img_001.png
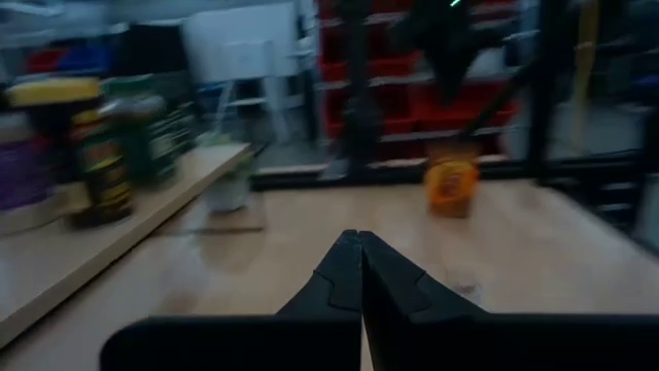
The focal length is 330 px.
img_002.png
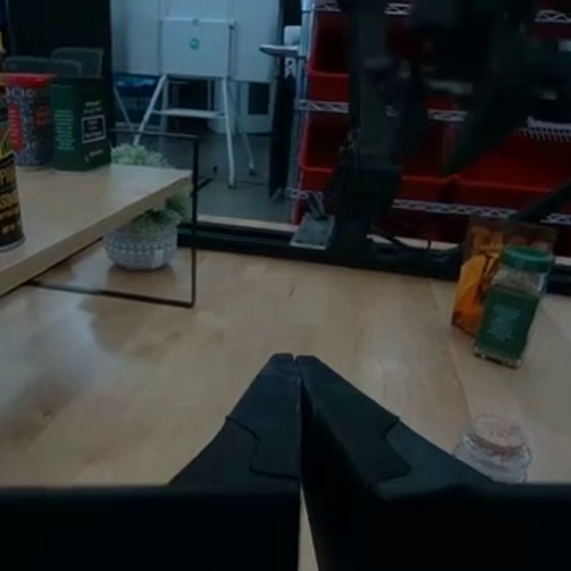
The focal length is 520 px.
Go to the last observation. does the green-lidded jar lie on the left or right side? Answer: right
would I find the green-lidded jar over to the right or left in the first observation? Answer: left
